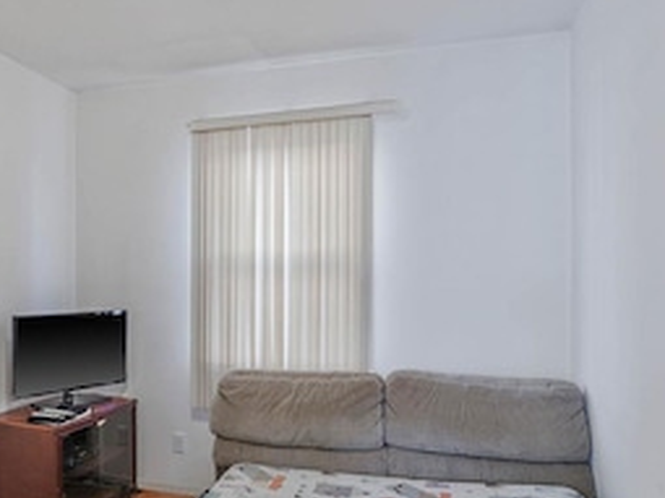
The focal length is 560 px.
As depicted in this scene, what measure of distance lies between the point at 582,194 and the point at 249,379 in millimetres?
1896

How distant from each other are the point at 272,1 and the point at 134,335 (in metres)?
2.16

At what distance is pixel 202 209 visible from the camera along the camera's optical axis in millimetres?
3468

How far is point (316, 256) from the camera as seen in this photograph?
3406mm

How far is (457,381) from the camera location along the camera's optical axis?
10.0 feet

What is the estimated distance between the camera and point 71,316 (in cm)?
300

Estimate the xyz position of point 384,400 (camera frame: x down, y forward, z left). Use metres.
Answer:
(0.80, 2.99, -0.22)

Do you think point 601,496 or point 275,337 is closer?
point 601,496

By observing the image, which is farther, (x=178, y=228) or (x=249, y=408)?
(x=178, y=228)

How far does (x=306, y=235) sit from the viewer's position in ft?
11.2

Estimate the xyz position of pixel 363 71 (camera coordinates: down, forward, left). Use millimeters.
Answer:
(-1007, 3486, -105)

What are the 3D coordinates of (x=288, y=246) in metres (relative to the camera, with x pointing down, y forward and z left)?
(0.00, 3.43, 0.32)

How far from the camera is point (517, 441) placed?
2830mm

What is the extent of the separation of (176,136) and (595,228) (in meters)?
2.36

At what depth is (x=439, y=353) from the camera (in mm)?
3321

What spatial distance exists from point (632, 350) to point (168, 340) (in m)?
2.44

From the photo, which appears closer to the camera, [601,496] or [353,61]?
[601,496]

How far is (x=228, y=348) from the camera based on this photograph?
3.41 m

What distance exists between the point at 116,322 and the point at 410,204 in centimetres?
188

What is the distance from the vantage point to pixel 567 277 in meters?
3.32

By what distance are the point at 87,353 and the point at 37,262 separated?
0.67m
